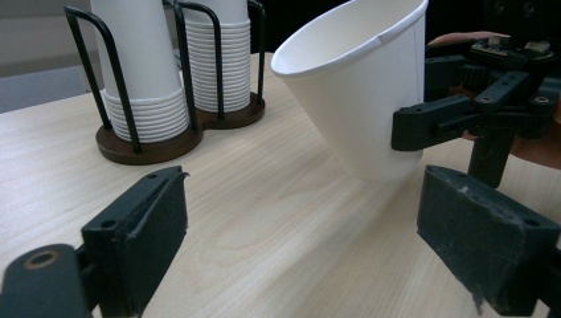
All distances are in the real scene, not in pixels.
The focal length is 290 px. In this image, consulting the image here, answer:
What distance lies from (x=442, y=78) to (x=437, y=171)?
0.15m

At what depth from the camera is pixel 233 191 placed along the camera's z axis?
0.25 m

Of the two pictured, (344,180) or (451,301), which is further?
(344,180)

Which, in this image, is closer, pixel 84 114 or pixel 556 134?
pixel 556 134

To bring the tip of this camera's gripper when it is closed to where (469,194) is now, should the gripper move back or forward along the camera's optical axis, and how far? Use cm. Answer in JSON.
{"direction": "back", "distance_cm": 4.1}

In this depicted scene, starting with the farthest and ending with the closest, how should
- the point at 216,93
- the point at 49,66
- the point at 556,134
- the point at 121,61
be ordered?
the point at 49,66 → the point at 216,93 → the point at 121,61 → the point at 556,134

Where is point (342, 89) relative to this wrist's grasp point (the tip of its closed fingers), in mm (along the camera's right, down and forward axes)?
(19, -40, 22)

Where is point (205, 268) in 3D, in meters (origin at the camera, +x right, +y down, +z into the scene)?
(-0.049, 0.071, 0.187)

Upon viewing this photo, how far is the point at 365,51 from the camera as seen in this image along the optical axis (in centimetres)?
12.4

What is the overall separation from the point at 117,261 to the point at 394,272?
0.605 ft

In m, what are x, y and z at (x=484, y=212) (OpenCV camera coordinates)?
(0.048, 0.013, 0.067)

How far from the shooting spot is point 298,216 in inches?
9.16

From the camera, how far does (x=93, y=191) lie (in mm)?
238

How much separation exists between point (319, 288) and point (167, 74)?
222mm

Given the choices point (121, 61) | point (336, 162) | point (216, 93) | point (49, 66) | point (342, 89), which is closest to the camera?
point (342, 89)

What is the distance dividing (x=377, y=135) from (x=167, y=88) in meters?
0.20

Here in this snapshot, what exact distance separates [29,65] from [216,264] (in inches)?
63.70

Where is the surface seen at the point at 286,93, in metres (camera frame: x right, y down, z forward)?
(0.009, -0.103, 0.449)

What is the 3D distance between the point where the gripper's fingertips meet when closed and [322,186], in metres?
0.16

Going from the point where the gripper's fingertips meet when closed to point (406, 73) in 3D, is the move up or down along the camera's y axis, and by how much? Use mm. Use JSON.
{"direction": "up", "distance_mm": 49}

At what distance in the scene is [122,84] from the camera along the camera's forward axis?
23.0cm

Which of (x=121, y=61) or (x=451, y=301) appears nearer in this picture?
(x=451, y=301)

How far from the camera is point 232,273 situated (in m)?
0.19

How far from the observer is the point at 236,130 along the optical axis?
34.1cm

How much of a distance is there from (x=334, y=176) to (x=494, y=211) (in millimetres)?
215

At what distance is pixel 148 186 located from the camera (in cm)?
8.0

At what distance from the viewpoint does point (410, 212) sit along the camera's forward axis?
0.24 meters
